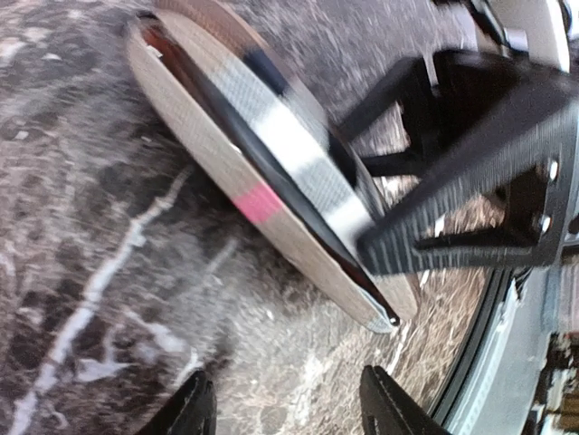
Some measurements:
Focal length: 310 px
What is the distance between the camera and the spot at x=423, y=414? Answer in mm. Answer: About 61 millimeters.
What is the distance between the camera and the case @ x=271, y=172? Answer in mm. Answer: About 80 millimeters.
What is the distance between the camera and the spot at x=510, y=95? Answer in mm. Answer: About 72 millimeters.
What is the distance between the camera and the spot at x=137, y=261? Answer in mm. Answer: About 105 millimeters.
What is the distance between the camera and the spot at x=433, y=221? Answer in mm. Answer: About 81 millimeters.
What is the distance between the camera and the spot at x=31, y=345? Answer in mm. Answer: About 77 millimeters.
